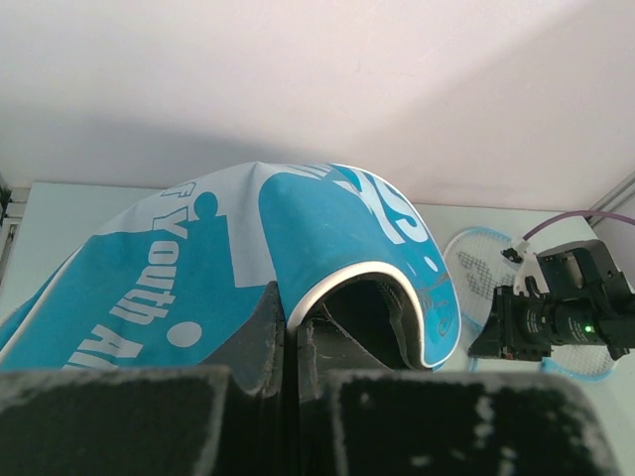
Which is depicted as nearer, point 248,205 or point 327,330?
point 327,330

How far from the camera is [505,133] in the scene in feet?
2.441

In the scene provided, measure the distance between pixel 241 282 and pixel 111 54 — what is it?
48.8 cm

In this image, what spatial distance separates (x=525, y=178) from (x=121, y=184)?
748 mm

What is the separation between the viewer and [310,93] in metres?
0.601

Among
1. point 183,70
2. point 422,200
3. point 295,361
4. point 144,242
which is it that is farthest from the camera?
point 422,200

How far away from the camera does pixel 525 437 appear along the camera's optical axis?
0.032 metres

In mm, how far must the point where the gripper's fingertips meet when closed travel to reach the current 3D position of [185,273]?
42

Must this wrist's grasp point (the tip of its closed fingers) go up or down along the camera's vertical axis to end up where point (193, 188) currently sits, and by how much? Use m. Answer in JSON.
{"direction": "up", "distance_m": 0.039}

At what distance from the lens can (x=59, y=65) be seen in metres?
0.497

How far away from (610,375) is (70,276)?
84.1 centimetres

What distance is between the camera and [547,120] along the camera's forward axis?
73.8 centimetres

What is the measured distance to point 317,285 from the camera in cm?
10.6

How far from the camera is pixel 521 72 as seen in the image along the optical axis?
64.8 cm

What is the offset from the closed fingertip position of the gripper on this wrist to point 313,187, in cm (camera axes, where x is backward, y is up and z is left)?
(-0.2, 3.6, -0.7)

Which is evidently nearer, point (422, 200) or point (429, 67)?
point (429, 67)

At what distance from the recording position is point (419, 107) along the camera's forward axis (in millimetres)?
661

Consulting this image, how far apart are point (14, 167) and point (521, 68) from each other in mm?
759

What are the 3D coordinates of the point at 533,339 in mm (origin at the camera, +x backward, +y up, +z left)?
(-568, -133, -282)

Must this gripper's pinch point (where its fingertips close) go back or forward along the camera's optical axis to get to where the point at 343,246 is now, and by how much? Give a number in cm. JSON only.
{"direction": "back", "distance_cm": 2.8}

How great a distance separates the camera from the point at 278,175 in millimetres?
153

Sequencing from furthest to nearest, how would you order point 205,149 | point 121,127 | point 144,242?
point 205,149 → point 121,127 → point 144,242

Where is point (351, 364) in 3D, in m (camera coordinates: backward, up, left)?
(-0.079, -0.023, -0.006)

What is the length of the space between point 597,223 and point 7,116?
3.824 ft

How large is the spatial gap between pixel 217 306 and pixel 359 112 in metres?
0.558

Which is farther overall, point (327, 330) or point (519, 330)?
point (519, 330)

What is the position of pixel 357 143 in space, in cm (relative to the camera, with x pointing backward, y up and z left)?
(-69.5, 15.3, -6.4)
